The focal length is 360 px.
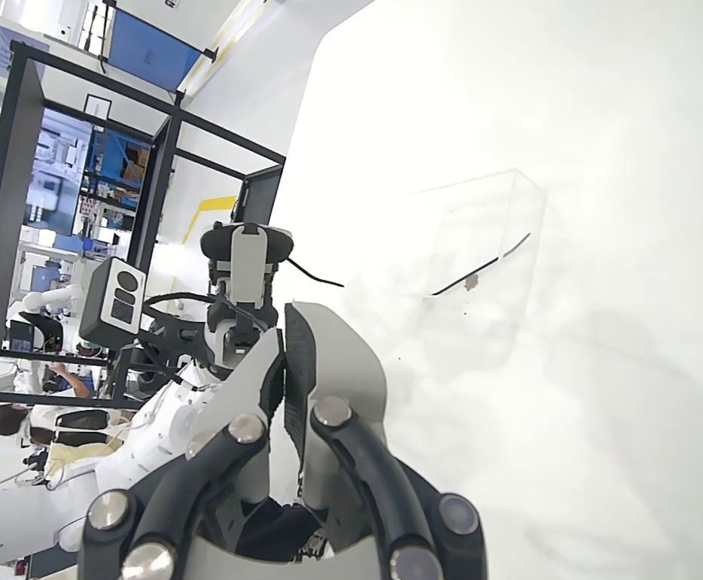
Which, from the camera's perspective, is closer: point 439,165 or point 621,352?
point 621,352

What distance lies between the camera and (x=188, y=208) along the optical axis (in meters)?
3.347

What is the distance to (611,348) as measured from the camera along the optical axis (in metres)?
0.242

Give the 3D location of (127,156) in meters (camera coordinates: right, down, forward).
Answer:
(-2.458, -1.476, 3.669)

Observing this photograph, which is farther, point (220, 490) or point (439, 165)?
point (439, 165)

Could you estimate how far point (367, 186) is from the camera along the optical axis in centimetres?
45.8

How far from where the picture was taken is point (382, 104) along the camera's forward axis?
47.3 cm

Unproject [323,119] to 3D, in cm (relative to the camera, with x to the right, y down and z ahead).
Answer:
(-4.5, -27.0, 57.2)

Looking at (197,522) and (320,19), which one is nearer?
(197,522)

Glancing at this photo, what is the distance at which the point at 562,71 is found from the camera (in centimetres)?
30.4

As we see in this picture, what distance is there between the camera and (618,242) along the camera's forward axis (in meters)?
0.251

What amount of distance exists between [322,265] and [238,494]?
42.6 cm

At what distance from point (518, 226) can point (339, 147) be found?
1.001 ft

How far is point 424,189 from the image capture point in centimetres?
38.9

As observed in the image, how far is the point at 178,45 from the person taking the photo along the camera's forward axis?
3472 mm

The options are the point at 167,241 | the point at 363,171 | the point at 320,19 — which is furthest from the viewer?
the point at 167,241

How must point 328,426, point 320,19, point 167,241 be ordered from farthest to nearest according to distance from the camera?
1. point 167,241
2. point 320,19
3. point 328,426

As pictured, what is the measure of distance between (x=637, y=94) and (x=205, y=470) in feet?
1.108

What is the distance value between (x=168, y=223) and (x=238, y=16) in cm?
216.9

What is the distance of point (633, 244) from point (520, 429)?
143mm

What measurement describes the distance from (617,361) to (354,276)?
0.876ft

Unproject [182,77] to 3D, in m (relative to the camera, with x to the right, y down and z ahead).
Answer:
(-1.916, -2.432, 3.873)

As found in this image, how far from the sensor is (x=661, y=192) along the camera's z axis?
23.9cm
